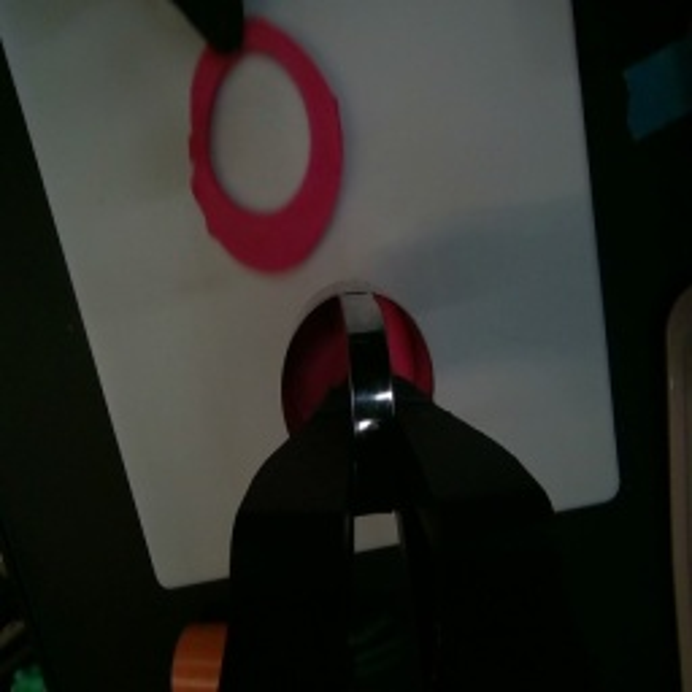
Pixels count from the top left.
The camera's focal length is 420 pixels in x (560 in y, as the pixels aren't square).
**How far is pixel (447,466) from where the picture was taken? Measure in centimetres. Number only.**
8.5

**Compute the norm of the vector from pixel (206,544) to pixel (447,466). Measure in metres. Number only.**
0.209

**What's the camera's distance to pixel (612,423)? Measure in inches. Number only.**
8.3

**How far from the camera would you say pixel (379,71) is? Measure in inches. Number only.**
7.9

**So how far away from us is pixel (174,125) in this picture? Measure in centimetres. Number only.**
21.7

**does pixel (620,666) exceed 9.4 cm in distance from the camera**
yes

